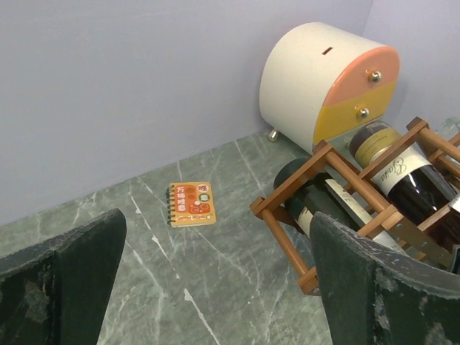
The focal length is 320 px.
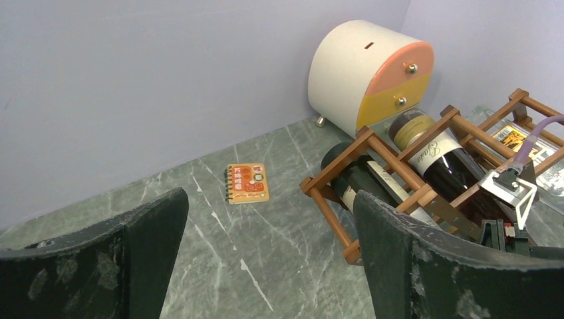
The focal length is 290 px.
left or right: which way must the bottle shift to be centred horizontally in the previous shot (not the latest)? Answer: left
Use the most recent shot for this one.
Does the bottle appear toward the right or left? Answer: right
